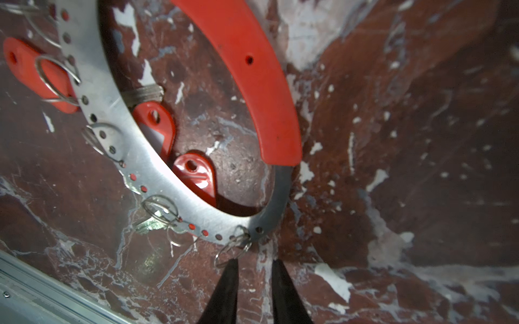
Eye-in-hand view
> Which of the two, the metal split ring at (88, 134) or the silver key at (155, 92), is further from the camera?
the metal split ring
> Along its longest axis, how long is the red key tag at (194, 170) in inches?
~1.0 in
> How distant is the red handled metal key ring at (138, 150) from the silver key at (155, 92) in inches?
~1.1 in
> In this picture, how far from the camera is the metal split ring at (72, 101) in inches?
~3.8 in
